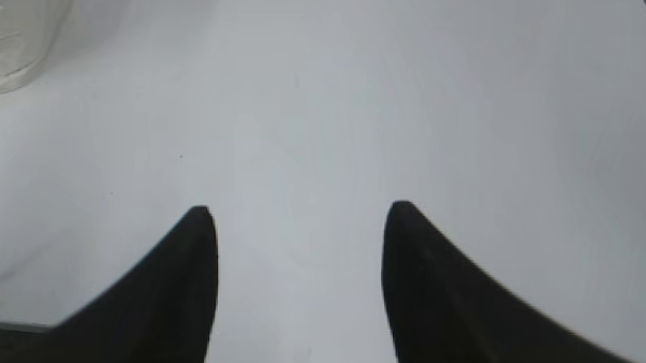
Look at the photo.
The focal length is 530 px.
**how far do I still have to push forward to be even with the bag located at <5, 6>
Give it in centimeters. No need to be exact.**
roughly 28 cm

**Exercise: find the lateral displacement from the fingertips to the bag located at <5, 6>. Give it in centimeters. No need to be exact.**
20 cm left

